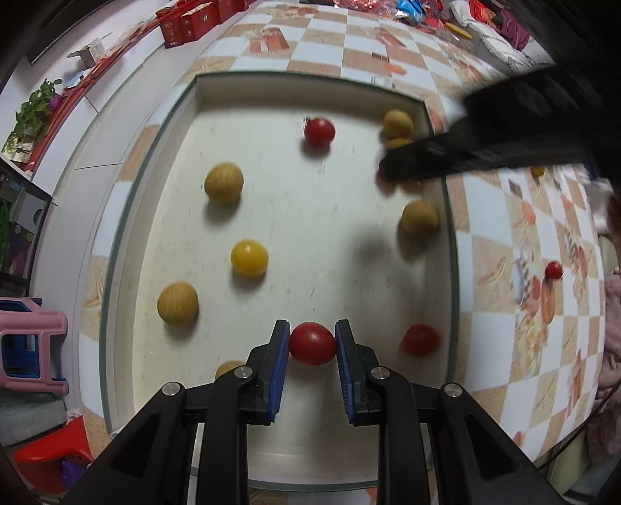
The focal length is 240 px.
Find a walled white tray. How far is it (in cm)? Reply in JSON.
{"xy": [272, 194], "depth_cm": 15.7}
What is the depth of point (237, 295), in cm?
14.0
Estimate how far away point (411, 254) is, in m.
0.159
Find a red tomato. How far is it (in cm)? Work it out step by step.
Location: (313, 344)
Endpoints: (313, 321), (313, 366)
Span in the image = 366 - 321 = 45 px
Actual span: about 2.2 cm
Distance = focal length * actual span / span in the image = 240 * 2.2 / 45 = 11.7 cm
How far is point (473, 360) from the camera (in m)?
0.149
